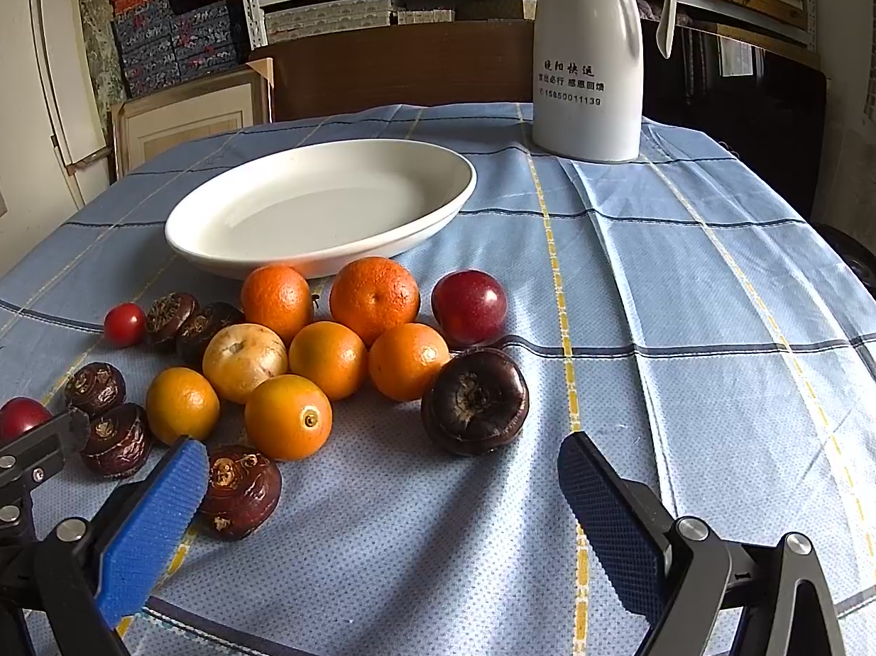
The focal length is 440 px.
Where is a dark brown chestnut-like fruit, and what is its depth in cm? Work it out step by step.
Pixel: (474, 409)
Edge pixels: (448, 450), (508, 357)
Apparent size = √((508 - 448)² + (450 - 357)²) = 111 px
Real size ≈ 4.5 cm
Depth = focal length × real size / apparent size = 440 × 4.5 / 111 = 17.8 cm
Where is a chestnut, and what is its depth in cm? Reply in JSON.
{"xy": [96, 390], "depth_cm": 20.1}
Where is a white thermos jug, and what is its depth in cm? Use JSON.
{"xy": [588, 32], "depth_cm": 35.7}
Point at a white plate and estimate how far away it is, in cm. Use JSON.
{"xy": [312, 208], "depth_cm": 38.1}
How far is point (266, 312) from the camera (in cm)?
22.0
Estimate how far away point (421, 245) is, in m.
0.313
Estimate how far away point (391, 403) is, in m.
0.202
